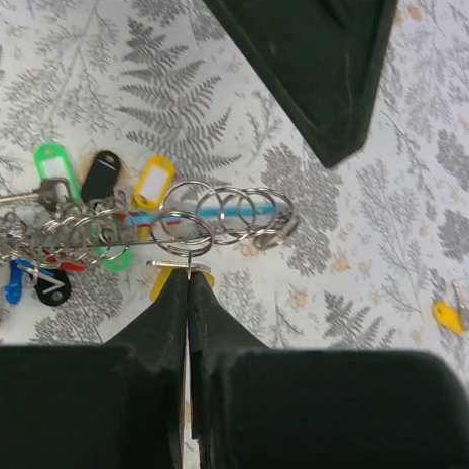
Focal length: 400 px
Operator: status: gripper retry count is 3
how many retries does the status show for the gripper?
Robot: it shows 3 retries.
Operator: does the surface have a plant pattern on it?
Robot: yes, it does
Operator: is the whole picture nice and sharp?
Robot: no, it's a bit soft and grainy overall.
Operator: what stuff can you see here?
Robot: colorful key tags, metal rings, a dark angular object, black gripper fingers, a patterned surface
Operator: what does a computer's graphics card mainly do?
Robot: renders images for the display
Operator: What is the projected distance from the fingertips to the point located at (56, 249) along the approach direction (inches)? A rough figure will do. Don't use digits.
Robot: Three inches
